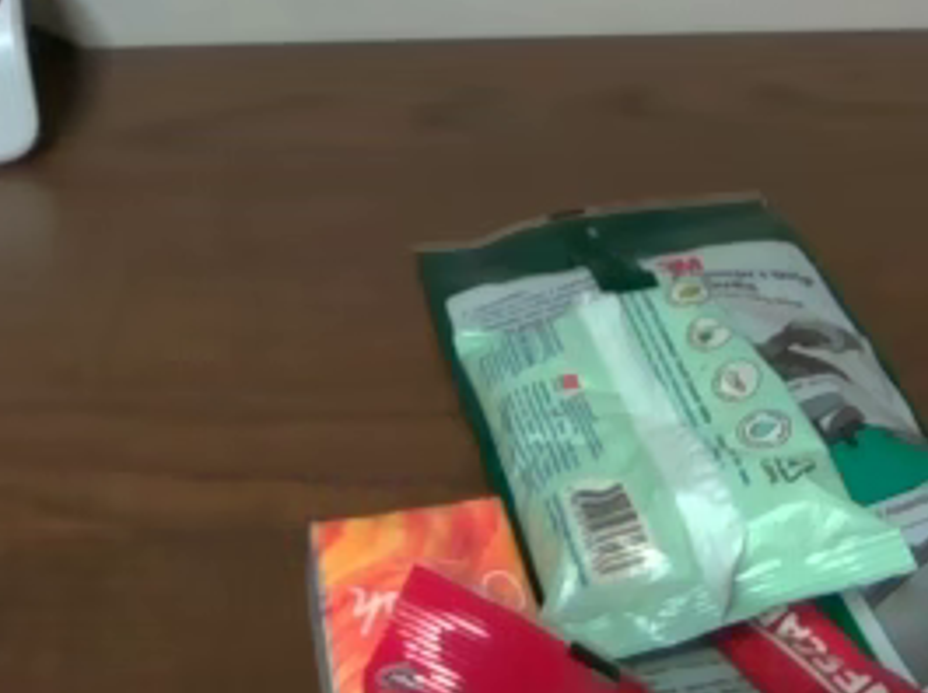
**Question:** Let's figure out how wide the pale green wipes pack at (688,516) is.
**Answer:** 3.0 in

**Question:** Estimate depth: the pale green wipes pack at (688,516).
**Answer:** 10.2 in

